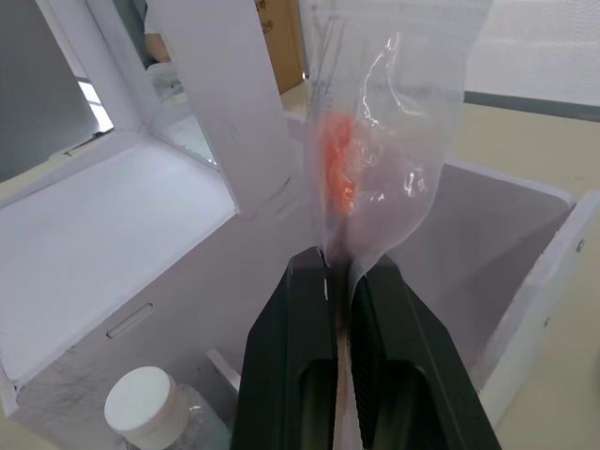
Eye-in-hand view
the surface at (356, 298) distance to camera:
7.1 centimetres
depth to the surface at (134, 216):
20.0 centimetres
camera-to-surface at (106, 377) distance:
14.8 centimetres
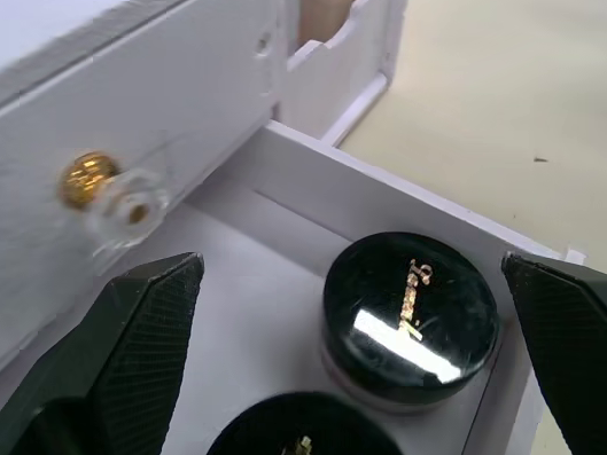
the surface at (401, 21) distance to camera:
23.3 centimetres
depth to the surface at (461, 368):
12.2 centimetres
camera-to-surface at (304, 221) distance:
19.2 centimetres
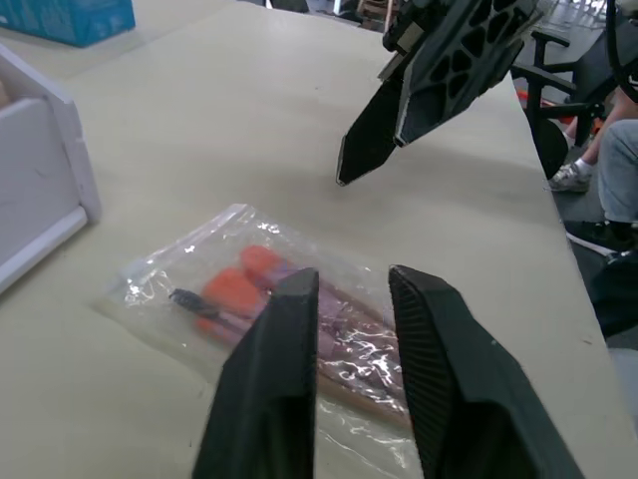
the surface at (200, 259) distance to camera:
19.0 centimetres
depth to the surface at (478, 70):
17.6 centimetres
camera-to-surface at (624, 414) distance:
15.8 centimetres
